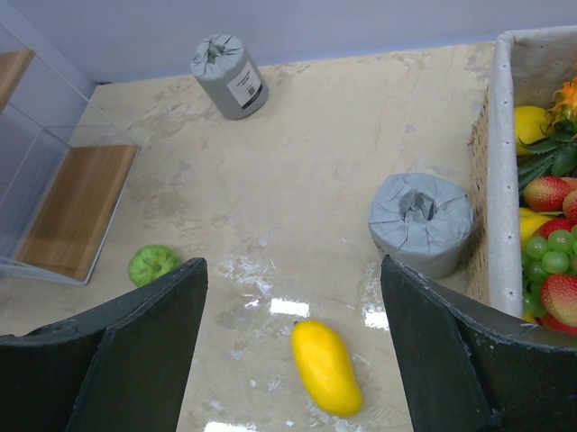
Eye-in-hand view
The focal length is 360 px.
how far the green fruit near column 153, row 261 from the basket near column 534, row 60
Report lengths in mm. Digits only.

553

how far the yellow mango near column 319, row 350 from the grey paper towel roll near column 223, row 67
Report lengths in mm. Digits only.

472

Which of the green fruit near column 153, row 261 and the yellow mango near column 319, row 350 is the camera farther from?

green fruit

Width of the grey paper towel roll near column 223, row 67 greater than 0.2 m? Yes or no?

no

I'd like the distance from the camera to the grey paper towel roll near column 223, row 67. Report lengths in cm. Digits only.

59.2

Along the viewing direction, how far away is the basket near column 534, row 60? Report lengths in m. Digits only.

0.386

